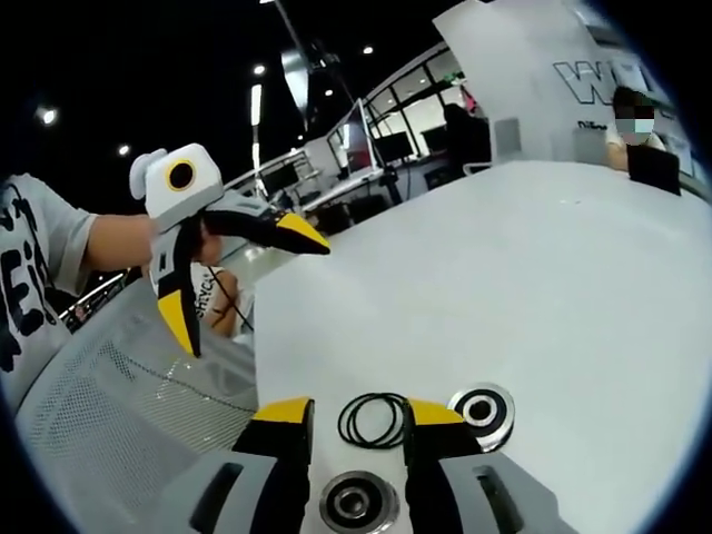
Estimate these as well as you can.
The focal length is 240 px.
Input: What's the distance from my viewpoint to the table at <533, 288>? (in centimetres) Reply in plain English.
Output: 18.5 centimeters from the camera.
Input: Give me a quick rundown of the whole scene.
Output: It's an indoor workspace with a dark ceiling, small bright lights and a big white table, seen from between two gripper fingers. A few round parts sit on the table, and someone on the left is near a second gripper with yellow tips. Other people, monitors and chairs are visible further back.
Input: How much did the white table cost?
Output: Can't tell from a photo.
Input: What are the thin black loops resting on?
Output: They're lying on the white table.
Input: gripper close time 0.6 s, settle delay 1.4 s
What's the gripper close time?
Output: 0.6 s
